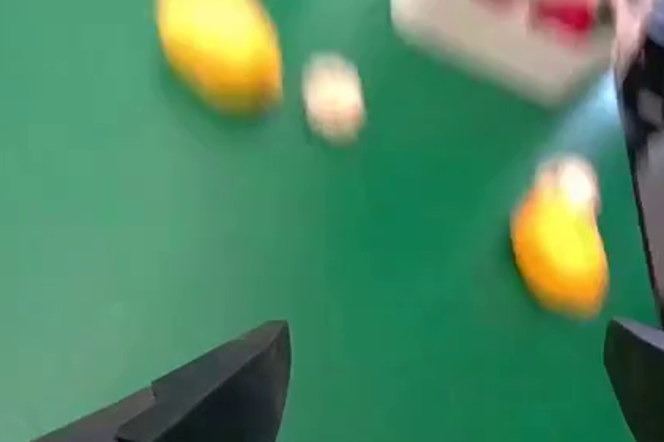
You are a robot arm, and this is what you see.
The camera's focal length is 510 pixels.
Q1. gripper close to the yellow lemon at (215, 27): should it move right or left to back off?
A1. right

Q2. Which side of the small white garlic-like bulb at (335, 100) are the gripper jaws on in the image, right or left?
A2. right

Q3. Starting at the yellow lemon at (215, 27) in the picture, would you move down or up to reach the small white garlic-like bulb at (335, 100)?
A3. down

